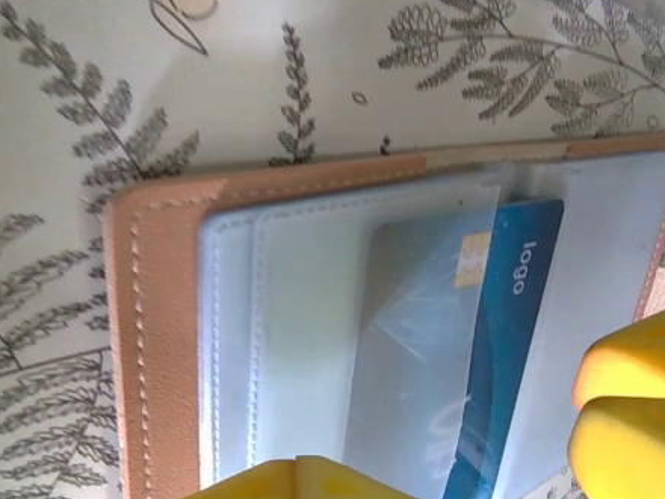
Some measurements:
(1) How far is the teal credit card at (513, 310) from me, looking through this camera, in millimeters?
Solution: 134 millimeters from the camera.
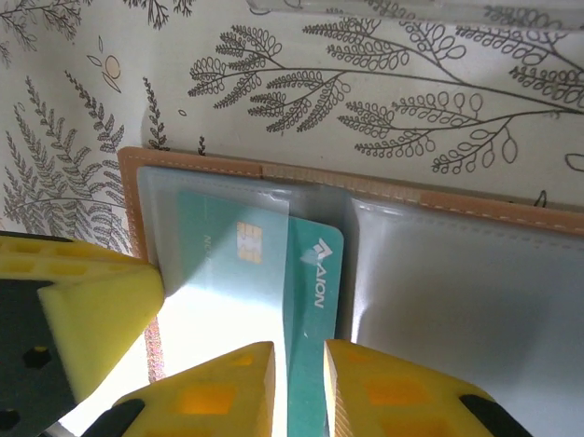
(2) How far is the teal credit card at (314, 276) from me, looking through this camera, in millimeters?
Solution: 93 millimeters from the camera.
